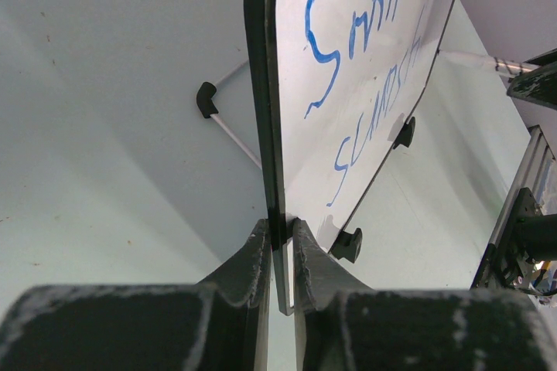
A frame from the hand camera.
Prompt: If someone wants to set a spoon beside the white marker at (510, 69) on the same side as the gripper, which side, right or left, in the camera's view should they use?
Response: Left.

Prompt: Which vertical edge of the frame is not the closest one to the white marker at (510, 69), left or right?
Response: Left.

